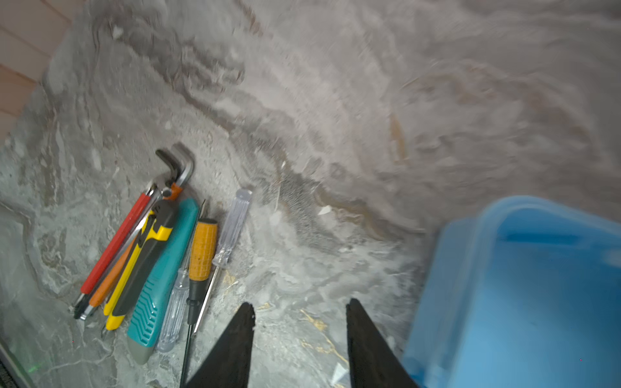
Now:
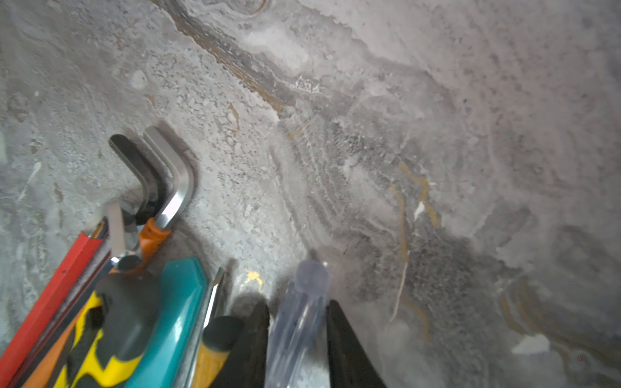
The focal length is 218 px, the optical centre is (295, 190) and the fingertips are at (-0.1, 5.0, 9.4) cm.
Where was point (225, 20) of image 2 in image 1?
[206, 97]
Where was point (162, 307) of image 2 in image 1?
[179, 217]
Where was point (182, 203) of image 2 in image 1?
[187, 174]
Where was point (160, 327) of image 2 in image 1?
[180, 222]
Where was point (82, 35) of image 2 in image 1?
[142, 108]
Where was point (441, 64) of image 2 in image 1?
[288, 108]
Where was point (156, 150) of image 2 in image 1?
[176, 154]
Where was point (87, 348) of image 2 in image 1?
[149, 229]
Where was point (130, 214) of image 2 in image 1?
[165, 180]
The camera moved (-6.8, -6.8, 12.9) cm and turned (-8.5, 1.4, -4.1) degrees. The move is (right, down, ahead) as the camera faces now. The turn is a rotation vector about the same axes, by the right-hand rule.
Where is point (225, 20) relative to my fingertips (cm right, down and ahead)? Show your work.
Same point in image 1: (206, 97)
Lens distortion: small, but non-square pixels can throw off triangulation
Depth by eye ~ 11.3 cm
Right of the camera ~ -3.6 cm
Down from the camera ~ -8.3 cm
Offset = (right, down, depth) - fingertips = (-3.6, -8.3, 11.3) - (-0.1, 5.0, 9.4) = (-3.5, -13.3, 1.9) cm
Would the fingertips close on that exact spot? no
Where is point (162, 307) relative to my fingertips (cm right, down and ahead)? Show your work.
Same point in image 1: (179, 217)
Lens distortion: small
Without the rotation = (179, 217) rotated by (8.5, -1.4, 4.1) degrees = (172, 176)
Parallax in y = 176 - 307 = -131 px
Pixels from centre = 176 - 190 = -14 px
Depth = (focal length * move down - pixels from centre * move ahead) / parallax = (218 * (-6.8) - (-14) * 12.9) / (-131) = (-1482.4 - (-180.6)) / (-131) = -1301.8 / (-131) = 9.9 cm
Right of the camera ~ -6.1 cm
Down from the camera ~ 5.0 cm
Offset = (right, down, depth) - fingertips = (-6.1, 5.0, 9.9) - (-0.1, 5.0, 9.4) = (-6.0, 0.0, 0.5) cm
Would the fingertips close on that exact spot? no
